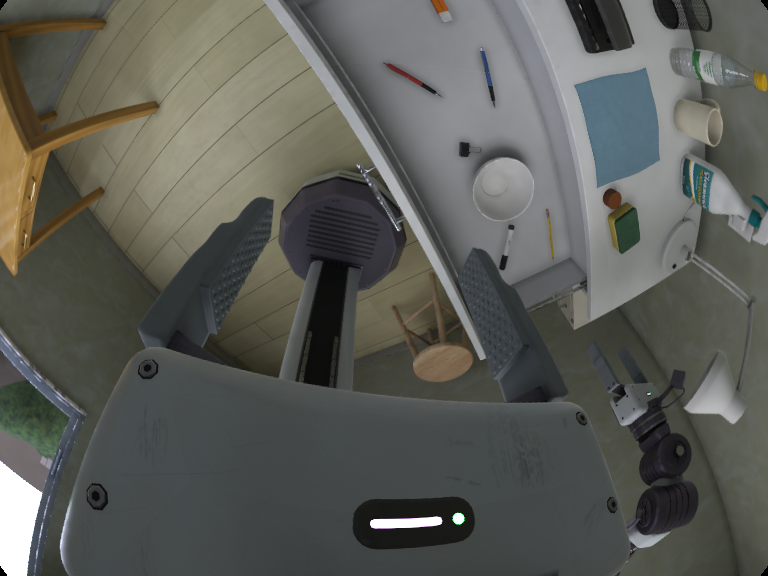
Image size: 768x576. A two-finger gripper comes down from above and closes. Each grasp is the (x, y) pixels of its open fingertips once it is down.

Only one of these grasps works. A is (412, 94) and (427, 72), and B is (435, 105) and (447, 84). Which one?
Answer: A

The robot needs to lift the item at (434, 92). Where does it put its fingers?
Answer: [[406, 90], [419, 68]]

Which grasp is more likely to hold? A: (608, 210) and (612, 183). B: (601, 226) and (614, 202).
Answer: A

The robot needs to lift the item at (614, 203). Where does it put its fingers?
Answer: [[603, 209], [616, 184]]

